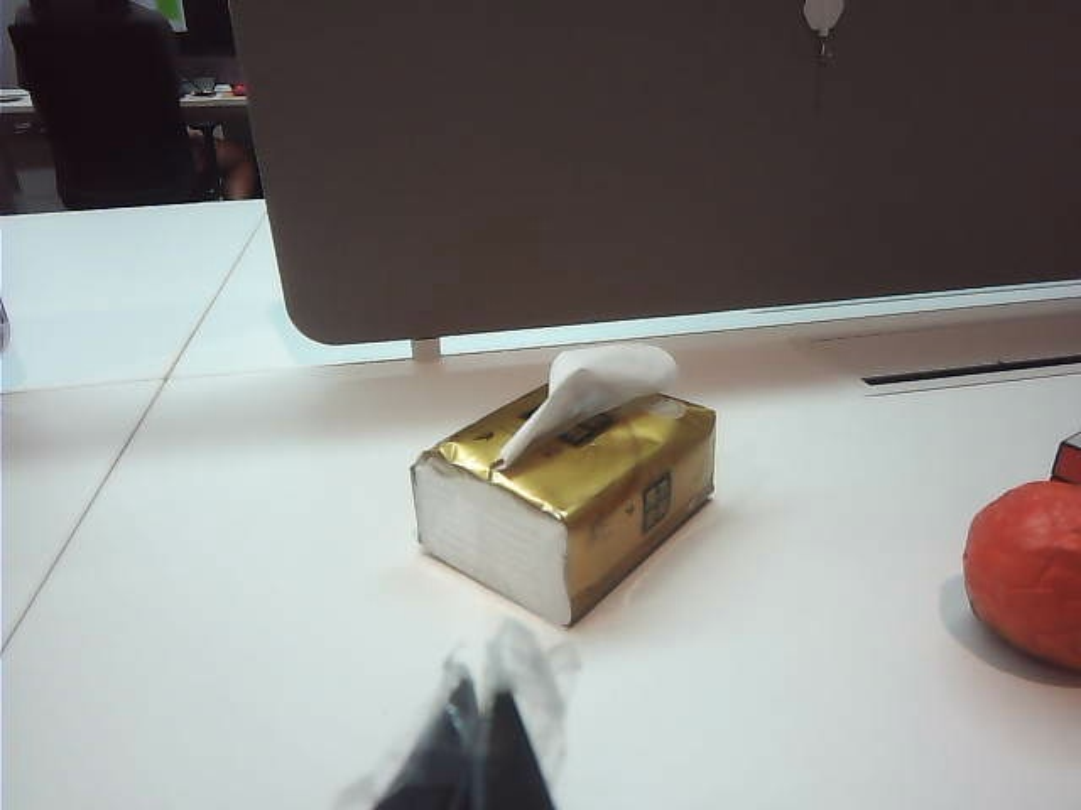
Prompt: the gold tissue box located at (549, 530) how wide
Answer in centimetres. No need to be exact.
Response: ~14 cm.

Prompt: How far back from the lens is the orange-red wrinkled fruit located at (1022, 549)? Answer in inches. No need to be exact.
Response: ~12 in.

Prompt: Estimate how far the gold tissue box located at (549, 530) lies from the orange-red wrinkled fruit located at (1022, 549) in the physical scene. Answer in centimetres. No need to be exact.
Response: ~19 cm.

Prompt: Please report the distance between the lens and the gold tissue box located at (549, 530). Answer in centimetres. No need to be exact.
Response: ~33 cm.

